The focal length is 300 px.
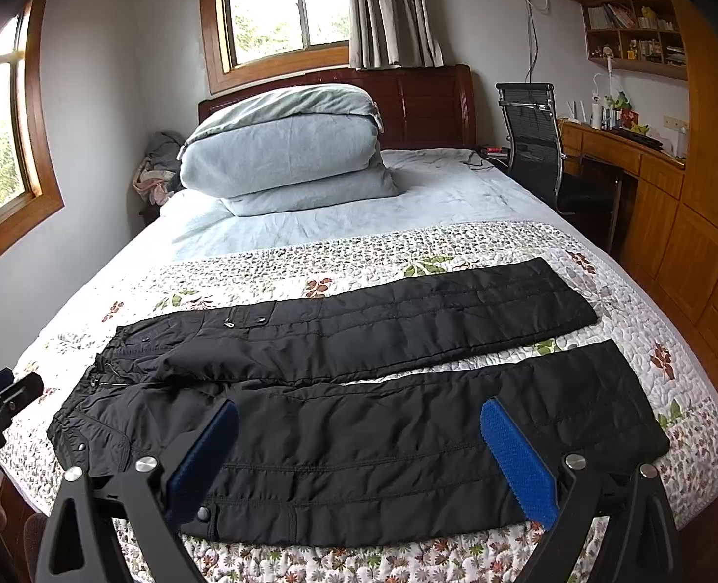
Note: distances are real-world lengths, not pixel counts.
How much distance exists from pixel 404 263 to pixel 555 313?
0.341 meters

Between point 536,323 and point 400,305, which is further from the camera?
point 400,305

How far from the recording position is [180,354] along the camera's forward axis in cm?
41.6

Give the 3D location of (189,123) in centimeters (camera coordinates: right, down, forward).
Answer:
(-127.7, -129.9, 176.1)

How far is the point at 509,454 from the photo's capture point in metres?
0.086

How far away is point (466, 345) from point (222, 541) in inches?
16.16

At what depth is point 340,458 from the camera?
298 millimetres

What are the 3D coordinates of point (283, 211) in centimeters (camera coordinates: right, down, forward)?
(-27.5, -29.6, 106.2)

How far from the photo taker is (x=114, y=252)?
1.494 meters

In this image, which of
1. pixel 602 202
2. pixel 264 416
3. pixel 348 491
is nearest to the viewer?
pixel 348 491

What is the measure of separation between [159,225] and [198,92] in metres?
1.305

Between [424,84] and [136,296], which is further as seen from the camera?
[424,84]

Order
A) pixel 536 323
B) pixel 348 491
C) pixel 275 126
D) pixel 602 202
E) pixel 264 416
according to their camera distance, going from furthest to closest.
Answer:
1. pixel 602 202
2. pixel 275 126
3. pixel 536 323
4. pixel 264 416
5. pixel 348 491

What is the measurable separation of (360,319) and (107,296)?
855 mm

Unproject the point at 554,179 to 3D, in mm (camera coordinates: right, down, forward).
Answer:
(873, -518, 1081)

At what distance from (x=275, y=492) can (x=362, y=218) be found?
31.53 inches

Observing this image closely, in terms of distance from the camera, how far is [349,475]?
28.1 centimetres

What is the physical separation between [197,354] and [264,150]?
77.6 centimetres

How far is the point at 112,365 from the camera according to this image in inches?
17.54

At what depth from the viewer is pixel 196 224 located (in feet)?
3.512

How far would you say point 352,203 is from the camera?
103.6cm

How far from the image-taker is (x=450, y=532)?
0.219 m

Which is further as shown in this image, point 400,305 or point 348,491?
point 400,305
